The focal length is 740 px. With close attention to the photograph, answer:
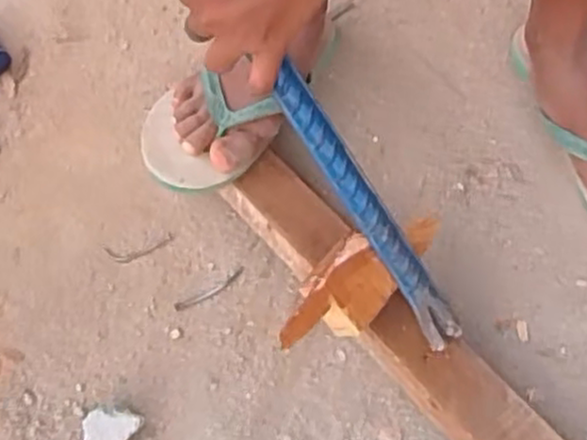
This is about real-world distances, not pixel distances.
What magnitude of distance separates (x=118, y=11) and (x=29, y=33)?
0.333 ft

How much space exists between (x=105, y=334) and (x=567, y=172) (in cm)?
45.9

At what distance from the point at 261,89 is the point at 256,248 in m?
0.21

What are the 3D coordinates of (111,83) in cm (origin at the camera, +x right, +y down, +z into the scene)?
(-19.8, -15.2, 83.3)

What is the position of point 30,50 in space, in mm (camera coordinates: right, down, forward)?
(-294, -193, 859)

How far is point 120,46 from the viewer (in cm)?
85.5

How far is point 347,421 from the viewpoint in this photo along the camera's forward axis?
62.4 centimetres

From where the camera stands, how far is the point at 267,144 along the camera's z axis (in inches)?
27.67

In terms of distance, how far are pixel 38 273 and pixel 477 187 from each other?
1.414 feet

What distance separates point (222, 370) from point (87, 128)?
0.31 meters

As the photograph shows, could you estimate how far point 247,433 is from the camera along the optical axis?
2.070 ft

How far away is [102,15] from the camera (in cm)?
87.5

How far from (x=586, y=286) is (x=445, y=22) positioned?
13.34 inches

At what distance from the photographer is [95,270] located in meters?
0.73

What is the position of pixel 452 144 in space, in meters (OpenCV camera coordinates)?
(0.163, -0.077, 0.739)

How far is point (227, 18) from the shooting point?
49.8cm

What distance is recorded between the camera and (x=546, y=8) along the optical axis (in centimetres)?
61.5

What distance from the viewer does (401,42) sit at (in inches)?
31.78
